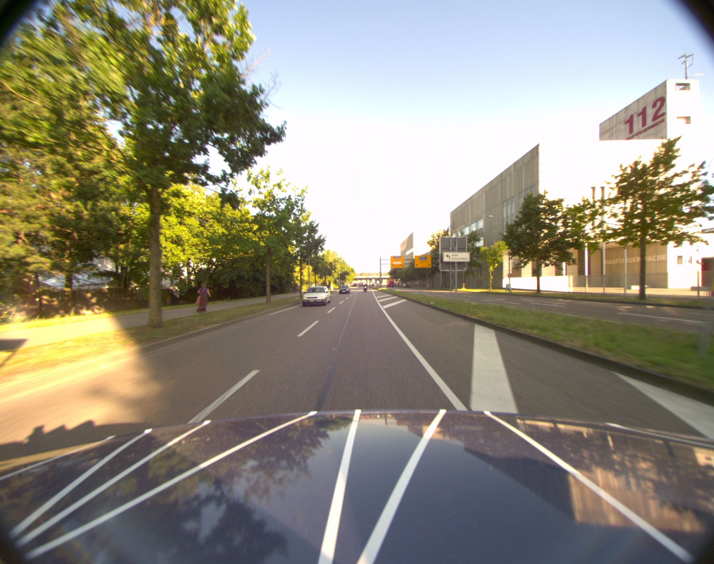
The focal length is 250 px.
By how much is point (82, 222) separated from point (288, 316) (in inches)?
459

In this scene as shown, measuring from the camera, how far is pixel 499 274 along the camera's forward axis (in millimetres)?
47610

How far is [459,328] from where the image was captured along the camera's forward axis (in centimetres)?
865

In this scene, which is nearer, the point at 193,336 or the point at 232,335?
the point at 193,336

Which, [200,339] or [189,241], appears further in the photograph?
[189,241]

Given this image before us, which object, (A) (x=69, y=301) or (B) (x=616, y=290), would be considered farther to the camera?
(B) (x=616, y=290)

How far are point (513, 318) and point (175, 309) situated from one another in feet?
58.7

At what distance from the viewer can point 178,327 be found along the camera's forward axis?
954 centimetres

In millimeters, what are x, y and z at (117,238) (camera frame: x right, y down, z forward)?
(-15803, -3008, 16468)

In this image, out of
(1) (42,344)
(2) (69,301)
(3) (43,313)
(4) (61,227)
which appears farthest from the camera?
(3) (43,313)

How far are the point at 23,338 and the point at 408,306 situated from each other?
52.7 feet

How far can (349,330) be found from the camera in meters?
8.88

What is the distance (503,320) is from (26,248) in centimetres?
2342

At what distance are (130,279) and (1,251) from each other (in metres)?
9.77

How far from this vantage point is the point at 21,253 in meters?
11.1

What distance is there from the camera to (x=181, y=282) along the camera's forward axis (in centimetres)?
2068

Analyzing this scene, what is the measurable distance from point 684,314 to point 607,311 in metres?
2.92

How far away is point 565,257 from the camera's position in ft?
81.3

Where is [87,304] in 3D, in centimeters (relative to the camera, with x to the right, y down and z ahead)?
(-1868, 137, 1731)

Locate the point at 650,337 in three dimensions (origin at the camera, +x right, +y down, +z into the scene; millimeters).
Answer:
(6906, 1234, 5925)

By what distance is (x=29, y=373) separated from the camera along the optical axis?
459 cm

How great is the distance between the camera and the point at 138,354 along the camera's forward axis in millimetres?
5787

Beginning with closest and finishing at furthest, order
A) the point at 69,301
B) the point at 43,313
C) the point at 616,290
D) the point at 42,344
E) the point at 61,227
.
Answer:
1. the point at 42,344
2. the point at 61,227
3. the point at 69,301
4. the point at 43,313
5. the point at 616,290
